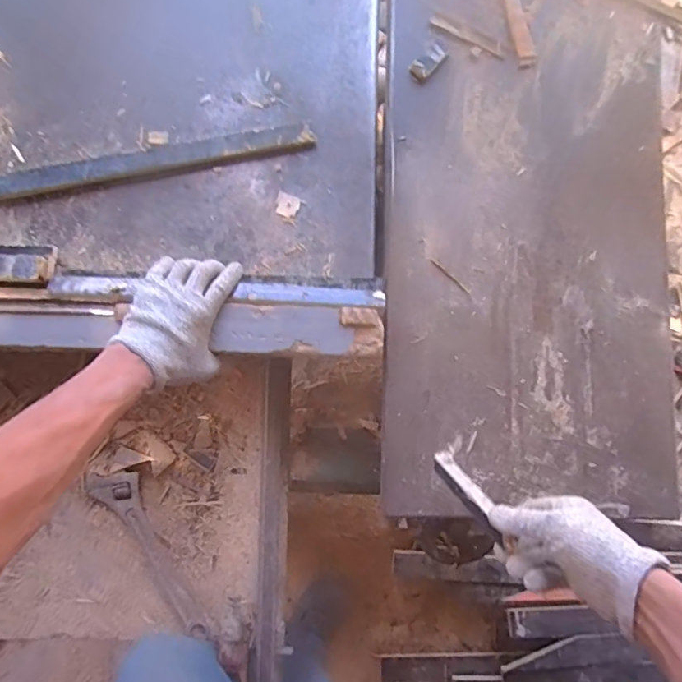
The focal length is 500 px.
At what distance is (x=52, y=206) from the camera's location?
0.662 meters

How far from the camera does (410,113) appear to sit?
698mm

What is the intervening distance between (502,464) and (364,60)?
1.877 ft

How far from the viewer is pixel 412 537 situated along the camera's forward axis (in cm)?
131.3

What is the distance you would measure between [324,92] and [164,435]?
52.7 centimetres

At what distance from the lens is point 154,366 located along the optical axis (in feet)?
1.740

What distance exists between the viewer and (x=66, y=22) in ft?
2.241

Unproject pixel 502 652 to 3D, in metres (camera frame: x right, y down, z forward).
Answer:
(0.420, 0.820, 1.341)

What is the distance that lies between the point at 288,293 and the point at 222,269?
89mm

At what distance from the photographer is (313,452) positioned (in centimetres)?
113.5

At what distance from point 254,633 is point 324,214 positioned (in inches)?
22.76

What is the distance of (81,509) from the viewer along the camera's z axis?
0.708 m

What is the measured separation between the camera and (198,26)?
0.690 metres

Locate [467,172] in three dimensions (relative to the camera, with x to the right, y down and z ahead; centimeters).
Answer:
(16.7, -22.7, 69.5)

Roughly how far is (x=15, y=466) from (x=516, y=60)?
2.494ft

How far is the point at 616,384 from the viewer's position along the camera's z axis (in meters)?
0.686

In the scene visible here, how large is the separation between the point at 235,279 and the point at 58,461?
29.5cm

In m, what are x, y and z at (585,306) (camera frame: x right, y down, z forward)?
(0.323, -0.045, 0.693)
